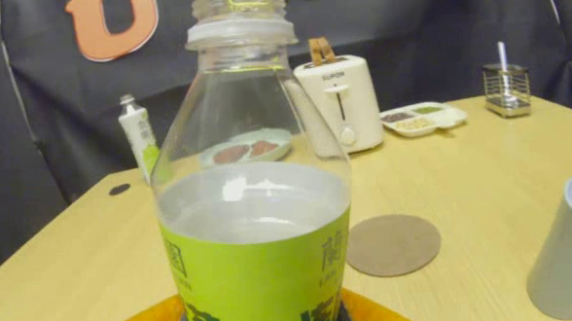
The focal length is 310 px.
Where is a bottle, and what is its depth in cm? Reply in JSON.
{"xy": [252, 168], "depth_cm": 8.5}
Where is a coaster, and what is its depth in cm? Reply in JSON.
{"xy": [395, 241], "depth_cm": 27.1}
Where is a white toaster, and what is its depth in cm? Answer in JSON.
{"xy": [334, 81], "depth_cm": 46.1}
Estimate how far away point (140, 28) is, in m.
0.677
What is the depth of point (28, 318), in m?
0.250
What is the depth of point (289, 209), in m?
0.085
